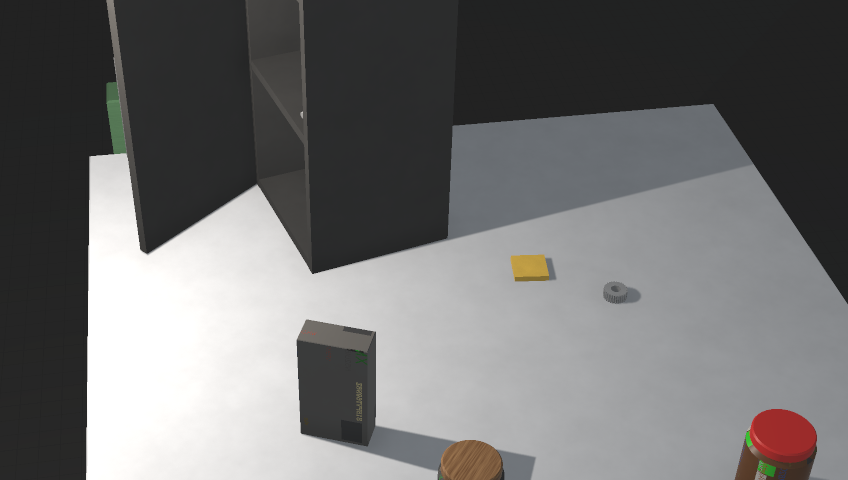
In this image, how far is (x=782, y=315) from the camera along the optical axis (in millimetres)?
1881

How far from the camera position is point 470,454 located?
148.5cm

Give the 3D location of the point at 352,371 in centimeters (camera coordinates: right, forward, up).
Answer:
(-8.5, 158.9, -15.7)

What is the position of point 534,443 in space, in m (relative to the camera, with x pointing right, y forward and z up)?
(0.139, 1.675, -0.256)

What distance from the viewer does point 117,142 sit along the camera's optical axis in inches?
111.68

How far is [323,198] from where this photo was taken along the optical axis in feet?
6.083

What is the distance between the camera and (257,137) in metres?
2.036

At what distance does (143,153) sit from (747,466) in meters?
0.912

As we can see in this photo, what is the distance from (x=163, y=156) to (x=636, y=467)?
31.06 inches

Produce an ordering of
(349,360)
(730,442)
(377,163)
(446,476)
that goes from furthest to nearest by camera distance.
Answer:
(377,163) > (730,442) > (349,360) > (446,476)

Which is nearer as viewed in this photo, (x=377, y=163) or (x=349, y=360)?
(x=349, y=360)

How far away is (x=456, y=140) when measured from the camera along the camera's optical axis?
7.256 feet

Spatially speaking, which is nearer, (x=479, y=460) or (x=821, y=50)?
(x=479, y=460)

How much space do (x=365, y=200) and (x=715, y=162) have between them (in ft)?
2.084

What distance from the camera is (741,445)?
5.515ft

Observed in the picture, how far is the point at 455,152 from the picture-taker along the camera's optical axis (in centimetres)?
218.3

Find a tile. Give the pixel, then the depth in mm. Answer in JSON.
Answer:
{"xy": [529, 268], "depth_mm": 1936}

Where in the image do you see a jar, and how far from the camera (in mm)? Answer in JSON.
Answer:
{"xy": [778, 447], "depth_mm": 1528}

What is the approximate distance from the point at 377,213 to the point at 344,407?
37.5 centimetres
